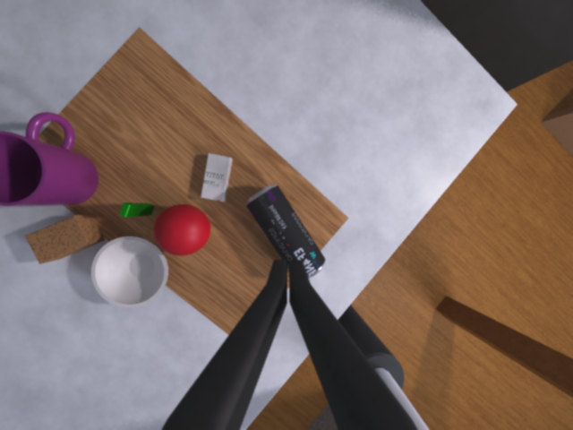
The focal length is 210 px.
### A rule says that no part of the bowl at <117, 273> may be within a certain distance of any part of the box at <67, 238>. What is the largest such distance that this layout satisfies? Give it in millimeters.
16 millimeters

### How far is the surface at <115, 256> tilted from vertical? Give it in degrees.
47 degrees

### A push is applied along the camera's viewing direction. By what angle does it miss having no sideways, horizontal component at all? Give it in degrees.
5 degrees

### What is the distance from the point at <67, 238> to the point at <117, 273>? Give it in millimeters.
74 millimeters

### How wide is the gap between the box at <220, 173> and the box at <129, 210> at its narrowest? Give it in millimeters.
69 millimeters

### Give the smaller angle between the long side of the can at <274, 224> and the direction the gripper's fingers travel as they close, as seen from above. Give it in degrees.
57 degrees

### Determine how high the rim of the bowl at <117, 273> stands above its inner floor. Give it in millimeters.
27 millimeters

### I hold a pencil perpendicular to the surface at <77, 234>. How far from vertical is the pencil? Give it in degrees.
1 degree

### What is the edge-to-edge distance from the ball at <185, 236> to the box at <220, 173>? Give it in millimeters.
17 millimeters

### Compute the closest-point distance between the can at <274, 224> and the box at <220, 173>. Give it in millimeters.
35 millimeters

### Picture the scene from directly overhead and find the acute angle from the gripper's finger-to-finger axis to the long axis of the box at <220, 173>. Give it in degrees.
79 degrees

